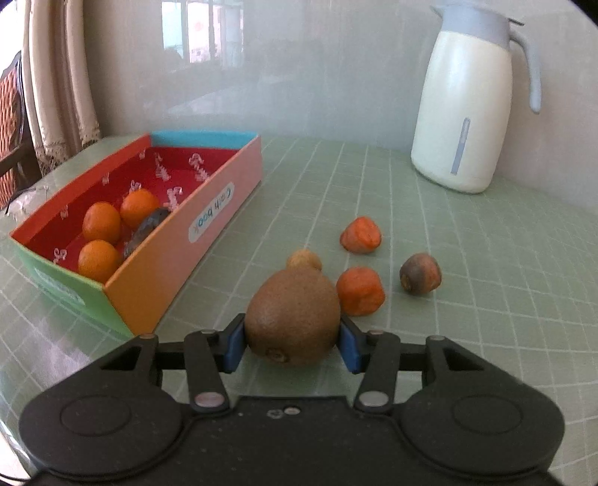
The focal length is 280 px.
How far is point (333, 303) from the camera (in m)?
0.124
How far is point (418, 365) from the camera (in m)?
0.086
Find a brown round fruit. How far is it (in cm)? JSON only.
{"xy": [420, 274], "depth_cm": 18.2}
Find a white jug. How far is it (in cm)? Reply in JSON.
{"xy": [468, 85], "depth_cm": 24.0}
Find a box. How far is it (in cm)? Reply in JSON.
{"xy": [179, 169], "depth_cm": 34.6}
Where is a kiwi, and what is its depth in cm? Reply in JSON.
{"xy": [293, 314], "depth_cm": 11.4}
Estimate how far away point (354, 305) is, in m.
0.172
